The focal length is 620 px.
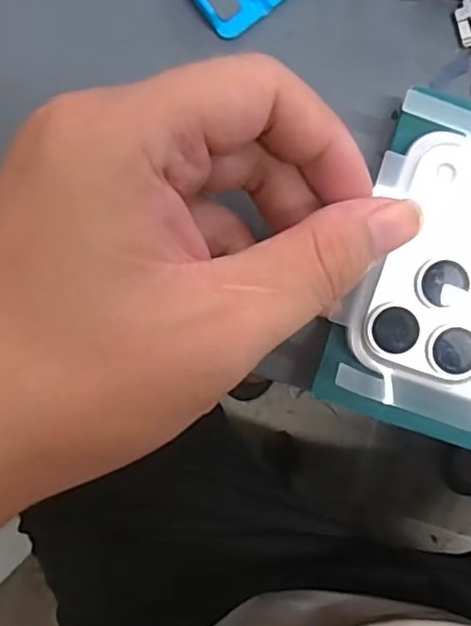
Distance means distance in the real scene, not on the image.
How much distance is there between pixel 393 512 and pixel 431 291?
2.708ft

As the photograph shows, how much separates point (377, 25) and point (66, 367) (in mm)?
158

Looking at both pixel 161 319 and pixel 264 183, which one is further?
pixel 264 183

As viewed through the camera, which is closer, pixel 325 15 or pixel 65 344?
pixel 65 344

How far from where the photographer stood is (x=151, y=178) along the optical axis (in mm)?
143

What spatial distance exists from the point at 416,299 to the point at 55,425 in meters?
0.11

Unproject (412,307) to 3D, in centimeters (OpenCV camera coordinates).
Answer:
(5.4, -0.2, 18.4)

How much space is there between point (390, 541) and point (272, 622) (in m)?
0.61

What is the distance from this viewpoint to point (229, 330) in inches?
5.80

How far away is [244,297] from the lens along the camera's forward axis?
149mm

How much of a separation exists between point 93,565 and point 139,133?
1.279 feet

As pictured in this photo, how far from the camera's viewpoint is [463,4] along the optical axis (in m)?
0.20

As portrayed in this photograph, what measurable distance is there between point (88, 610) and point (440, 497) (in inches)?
24.42

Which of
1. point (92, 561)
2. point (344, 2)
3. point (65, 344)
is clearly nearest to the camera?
point (65, 344)

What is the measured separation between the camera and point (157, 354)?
146 mm

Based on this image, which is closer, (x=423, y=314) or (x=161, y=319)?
(x=161, y=319)

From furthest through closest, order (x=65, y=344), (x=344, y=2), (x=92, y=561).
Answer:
(x=92, y=561) > (x=344, y=2) > (x=65, y=344)

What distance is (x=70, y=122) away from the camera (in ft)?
0.47

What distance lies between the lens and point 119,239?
0.14 m

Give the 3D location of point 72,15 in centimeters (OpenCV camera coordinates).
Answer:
(-5.6, -10.5, 22.7)

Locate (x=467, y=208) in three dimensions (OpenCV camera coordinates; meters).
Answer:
(0.070, -0.032, 0.182)

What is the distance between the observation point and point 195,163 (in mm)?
154

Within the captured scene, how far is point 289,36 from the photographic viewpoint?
215 mm
